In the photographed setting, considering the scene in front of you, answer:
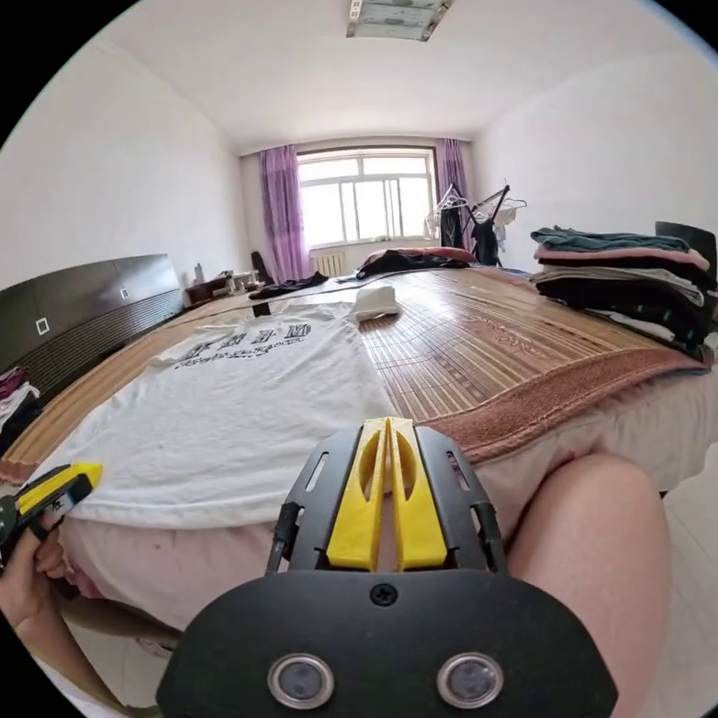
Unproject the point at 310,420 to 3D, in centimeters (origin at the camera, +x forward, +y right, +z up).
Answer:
(32.2, -6.2, -7.6)

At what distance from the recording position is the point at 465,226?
356.6 cm

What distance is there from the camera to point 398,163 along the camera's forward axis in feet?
16.258

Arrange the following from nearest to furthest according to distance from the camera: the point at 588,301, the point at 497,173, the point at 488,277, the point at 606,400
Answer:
the point at 606,400, the point at 588,301, the point at 488,277, the point at 497,173

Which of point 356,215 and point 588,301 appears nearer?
point 588,301

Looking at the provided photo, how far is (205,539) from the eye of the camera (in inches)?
7.60

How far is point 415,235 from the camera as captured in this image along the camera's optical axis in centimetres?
549.9

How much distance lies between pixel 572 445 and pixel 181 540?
0.423m

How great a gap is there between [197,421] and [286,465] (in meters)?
0.209

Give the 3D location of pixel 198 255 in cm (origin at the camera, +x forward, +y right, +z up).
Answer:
(310.1, -222.3, 145.1)

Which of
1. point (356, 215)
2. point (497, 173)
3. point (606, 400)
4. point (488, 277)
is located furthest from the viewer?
point (356, 215)

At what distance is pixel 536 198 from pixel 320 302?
424.5 centimetres

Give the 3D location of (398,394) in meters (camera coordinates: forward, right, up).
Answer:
(0.329, 0.051, -0.045)

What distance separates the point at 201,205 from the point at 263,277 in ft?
7.260

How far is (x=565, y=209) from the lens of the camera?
2581 mm

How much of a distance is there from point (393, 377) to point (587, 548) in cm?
30.8

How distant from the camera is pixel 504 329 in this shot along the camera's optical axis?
0.421m

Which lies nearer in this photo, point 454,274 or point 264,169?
point 454,274

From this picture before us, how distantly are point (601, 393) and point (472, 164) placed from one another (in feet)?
21.681

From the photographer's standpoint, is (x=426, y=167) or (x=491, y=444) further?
(x=426, y=167)

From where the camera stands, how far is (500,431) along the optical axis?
0.738 feet

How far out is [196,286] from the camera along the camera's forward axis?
279.8 centimetres

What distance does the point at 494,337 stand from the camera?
0.403 meters
